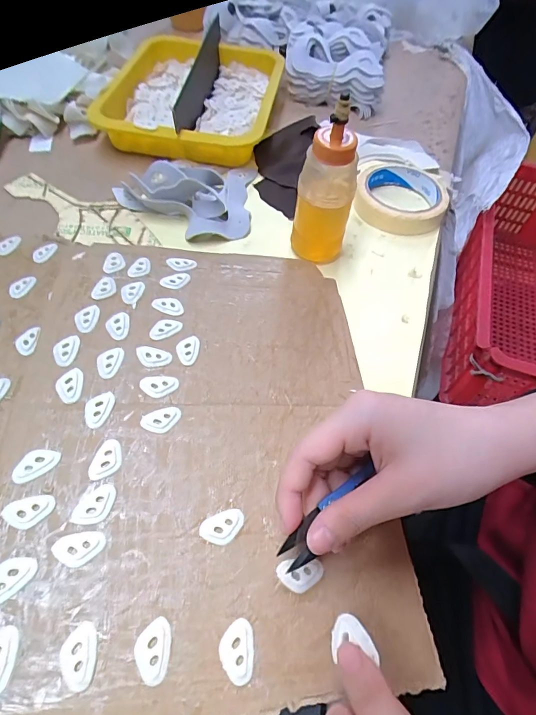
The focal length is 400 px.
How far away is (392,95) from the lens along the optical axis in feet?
1.819

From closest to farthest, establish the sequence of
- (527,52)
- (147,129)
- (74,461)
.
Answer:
1. (74,461)
2. (147,129)
3. (527,52)

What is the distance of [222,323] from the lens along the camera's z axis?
320 mm

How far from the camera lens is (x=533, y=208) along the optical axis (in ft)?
3.141

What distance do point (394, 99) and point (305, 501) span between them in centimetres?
58.9

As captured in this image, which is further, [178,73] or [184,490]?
[178,73]

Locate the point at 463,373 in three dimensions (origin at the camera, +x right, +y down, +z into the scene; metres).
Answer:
(0.343, 0.029, 0.697)

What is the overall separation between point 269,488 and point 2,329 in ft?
0.785

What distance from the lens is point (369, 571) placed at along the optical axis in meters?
0.231

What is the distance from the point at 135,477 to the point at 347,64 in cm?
57.3

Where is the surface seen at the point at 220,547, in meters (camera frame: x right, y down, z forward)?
(-0.027, 0.108, 0.225)

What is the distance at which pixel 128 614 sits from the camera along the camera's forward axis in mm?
201

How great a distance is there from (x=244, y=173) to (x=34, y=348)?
11.48 inches

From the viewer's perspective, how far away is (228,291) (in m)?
0.340

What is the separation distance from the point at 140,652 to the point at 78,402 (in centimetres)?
14.7

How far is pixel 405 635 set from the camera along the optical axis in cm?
21.3

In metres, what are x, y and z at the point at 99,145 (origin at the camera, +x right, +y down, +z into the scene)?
(-0.202, -0.255, 0.475)

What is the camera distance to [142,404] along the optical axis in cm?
26.8

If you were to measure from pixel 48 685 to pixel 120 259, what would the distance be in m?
0.284

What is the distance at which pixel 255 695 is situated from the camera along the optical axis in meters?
0.191

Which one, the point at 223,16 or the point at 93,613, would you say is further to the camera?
the point at 223,16

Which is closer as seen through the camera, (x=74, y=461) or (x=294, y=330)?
(x=74, y=461)

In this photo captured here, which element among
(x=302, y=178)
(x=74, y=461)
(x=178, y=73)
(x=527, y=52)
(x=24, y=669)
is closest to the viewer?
(x=24, y=669)
